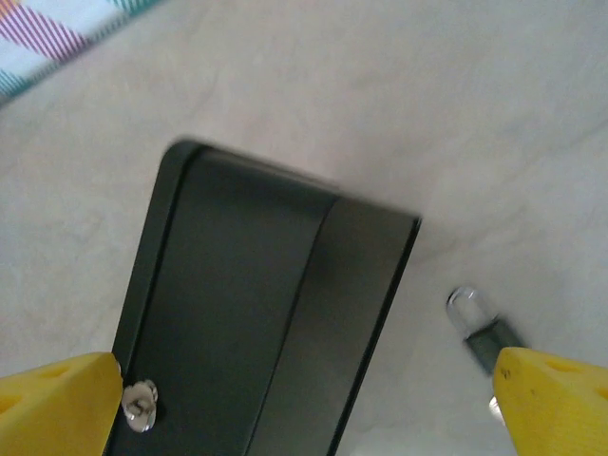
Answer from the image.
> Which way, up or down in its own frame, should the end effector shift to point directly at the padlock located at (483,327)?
down
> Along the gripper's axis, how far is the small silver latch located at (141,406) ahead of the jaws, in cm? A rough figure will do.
5
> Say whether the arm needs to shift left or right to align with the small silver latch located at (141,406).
left
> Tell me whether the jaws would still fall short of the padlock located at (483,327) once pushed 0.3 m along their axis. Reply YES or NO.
NO
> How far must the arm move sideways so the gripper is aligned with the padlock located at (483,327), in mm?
right 124
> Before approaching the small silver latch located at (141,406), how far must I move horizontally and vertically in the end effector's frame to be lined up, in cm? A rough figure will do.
left 7 / down 7
